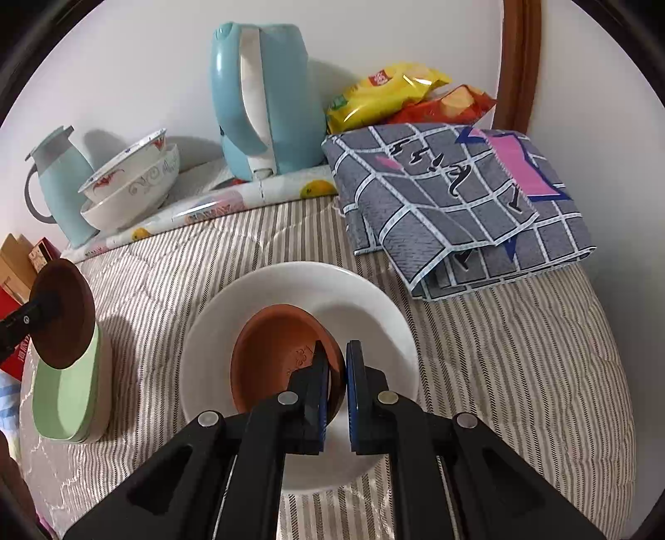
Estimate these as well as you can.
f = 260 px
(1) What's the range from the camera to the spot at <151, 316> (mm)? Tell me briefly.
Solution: The spot at <151, 316> sits 209 millimetres from the camera.
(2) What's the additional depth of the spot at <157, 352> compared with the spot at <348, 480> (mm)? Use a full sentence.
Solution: Subtracting the depth of the spot at <348, 480> from that of the spot at <157, 352> gives 102 millimetres.
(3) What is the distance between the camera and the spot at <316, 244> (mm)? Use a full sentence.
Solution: The range from the camera to the spot at <316, 244> is 240 millimetres.
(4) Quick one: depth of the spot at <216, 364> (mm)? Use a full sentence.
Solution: Looking through the camera, the spot at <216, 364> is about 132 millimetres away.
